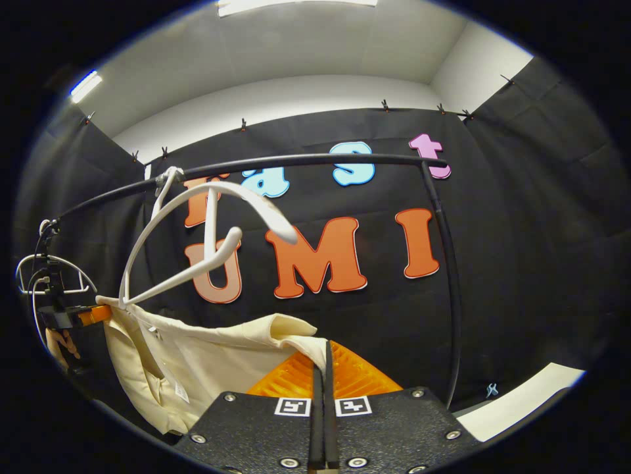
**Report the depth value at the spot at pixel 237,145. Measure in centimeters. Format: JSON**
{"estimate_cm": 105.5}

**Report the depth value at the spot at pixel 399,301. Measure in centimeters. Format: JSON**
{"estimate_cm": 77.7}

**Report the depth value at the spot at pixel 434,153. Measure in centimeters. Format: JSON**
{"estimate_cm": 90.2}

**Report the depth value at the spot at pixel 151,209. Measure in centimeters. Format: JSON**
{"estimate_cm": 97.2}

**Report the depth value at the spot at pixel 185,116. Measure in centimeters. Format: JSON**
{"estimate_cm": 127.9}

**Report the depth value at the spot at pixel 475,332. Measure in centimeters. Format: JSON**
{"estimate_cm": 71.1}

